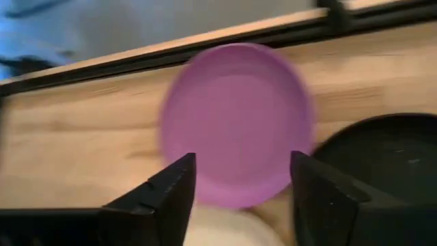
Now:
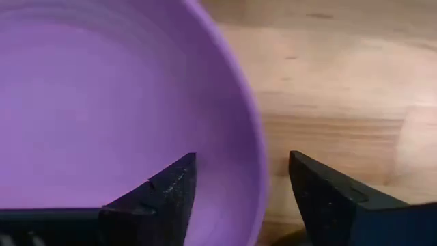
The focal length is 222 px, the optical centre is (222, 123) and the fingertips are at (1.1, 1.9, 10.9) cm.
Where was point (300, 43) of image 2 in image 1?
[326, 64]
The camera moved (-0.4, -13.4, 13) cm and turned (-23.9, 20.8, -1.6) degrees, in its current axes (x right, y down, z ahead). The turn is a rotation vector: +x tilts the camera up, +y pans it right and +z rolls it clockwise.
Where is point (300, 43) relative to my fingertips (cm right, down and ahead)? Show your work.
Match in image 1: (326, 64)
Lens distortion: small
Without the rotation = (326, 64) rotated by (23.9, -20.8, 1.6) degrees = (253, -39)
Parallax in y = -39 - 43 = -82 px
Pixels from centre = -39 - 123 = -162 px
Depth = (focal length × move down - pixels from centre × move ahead) / parallax = (222 × (-13.4) - (-162) × 13) / (-82) = (-2974.8 - (-2106)) / (-82) = -868.8 / (-82) = 10.6 cm
Right of the camera = (x - centre x) × depth / focal length = (300 - 222) × 10.6 / 222 = 3.7 cm
Down from the camera = (y - centre y) × depth / focal length = (43 - 123) × 10.6 / 222 = -3.8 cm
From the fingertips = (right, down, depth) - fingertips = (3.7, -3.8, 10.6) - (1.1, 1.9, 10.9) = (2.6, -5.7, -0.3) cm
If I closed now, would that point be between the fingertips? no
